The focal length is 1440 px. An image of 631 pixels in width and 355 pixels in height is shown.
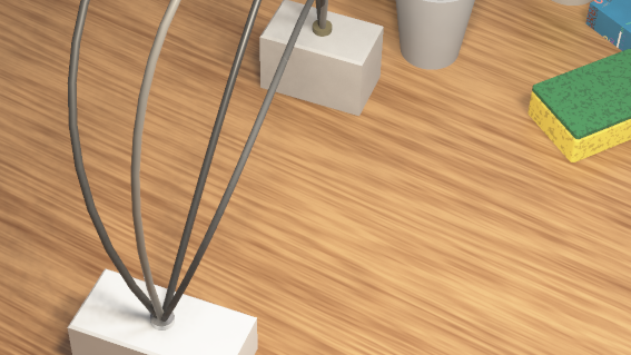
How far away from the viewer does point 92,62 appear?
4.126 feet

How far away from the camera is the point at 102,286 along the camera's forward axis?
3.413 ft

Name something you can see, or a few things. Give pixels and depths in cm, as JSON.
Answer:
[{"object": "sponge", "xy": [601, 105], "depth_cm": 118.5}]

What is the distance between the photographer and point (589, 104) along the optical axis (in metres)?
1.19

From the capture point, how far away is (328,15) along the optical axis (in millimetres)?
1213

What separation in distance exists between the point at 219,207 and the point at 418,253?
0.842ft

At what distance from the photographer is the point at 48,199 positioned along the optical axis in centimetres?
115.0

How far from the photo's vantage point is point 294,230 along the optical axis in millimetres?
1132

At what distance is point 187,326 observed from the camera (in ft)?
3.34

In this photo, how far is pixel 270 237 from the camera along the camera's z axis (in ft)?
3.70

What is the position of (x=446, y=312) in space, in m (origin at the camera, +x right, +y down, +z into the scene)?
(0.099, 0.101, 1.080)

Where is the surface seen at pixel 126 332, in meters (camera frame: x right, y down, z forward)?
(-0.132, 0.108, 1.013)
